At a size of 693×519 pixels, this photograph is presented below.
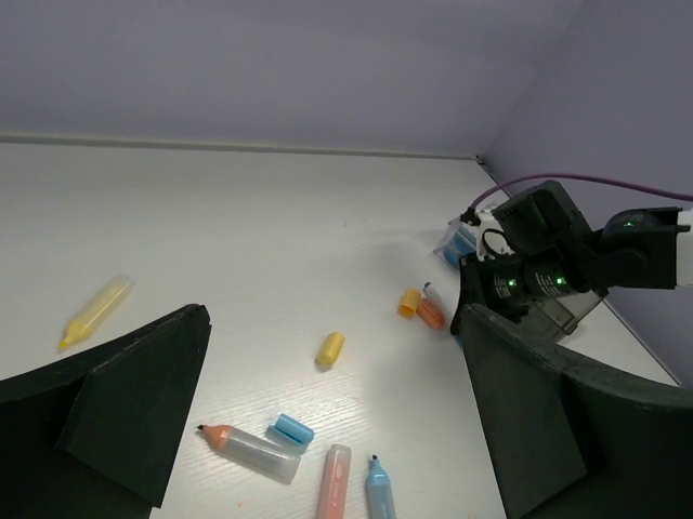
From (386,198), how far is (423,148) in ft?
0.86

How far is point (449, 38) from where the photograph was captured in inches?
30.46

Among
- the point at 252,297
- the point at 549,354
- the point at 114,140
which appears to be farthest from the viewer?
the point at 114,140

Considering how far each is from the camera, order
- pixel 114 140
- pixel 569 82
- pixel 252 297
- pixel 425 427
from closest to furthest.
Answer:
pixel 425 427, pixel 252 297, pixel 114 140, pixel 569 82

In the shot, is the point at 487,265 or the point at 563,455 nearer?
the point at 563,455

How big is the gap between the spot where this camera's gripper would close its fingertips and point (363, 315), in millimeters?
422

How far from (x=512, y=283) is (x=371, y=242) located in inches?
10.01

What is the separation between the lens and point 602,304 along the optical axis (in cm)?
78.1

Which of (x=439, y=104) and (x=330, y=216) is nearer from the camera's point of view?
(x=330, y=216)

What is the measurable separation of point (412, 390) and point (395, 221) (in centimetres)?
32.3

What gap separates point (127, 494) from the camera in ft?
0.32

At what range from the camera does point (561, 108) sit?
88.4 centimetres

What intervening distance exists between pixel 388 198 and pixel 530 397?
70.4cm

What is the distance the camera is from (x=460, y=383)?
54.6cm

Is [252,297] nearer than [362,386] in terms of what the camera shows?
No

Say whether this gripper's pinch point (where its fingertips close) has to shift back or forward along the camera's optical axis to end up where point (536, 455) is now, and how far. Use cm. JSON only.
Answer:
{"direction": "back", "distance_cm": 5.8}

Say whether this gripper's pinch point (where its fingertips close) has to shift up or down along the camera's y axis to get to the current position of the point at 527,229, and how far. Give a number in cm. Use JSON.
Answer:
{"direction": "up", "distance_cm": 5.3}

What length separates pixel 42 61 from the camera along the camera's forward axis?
1.821ft

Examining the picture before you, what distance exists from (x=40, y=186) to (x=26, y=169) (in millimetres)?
38

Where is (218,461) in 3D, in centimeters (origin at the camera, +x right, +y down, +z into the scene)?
(-12.1, 18.1, 38.8)

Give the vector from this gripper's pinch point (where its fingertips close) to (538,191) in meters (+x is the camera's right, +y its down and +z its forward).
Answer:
(0.193, -0.089, 0.267)

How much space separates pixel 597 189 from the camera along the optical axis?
836 mm

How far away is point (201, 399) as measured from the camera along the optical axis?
422mm

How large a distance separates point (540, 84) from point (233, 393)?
0.89m

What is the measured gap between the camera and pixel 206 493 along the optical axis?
0.37 meters

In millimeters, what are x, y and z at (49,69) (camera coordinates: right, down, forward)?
(-405, -265, 565)

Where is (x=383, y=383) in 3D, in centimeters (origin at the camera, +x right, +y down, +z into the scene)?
(4.1, 14.1, 50.7)
